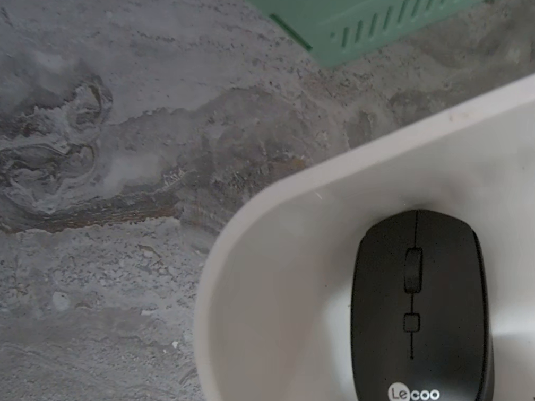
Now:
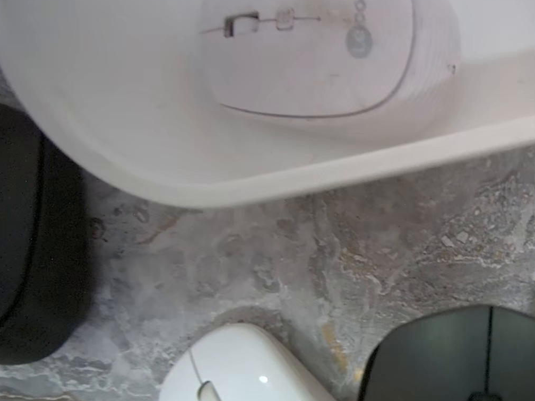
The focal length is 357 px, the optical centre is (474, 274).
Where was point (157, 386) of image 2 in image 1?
out of view
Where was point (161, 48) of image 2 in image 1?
out of view
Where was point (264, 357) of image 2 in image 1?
out of view
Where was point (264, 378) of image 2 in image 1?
out of view
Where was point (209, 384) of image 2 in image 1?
out of view
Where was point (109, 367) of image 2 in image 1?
out of view
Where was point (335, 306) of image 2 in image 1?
out of view
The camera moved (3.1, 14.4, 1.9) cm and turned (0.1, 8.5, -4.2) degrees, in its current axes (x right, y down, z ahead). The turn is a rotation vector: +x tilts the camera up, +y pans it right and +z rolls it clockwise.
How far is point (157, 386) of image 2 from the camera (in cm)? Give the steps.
In image 1: out of view, so can't triangulate
Depth ≈ 16.3 cm
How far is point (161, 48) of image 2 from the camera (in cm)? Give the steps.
In image 1: out of view, so can't triangulate
Depth ≈ 13.5 cm
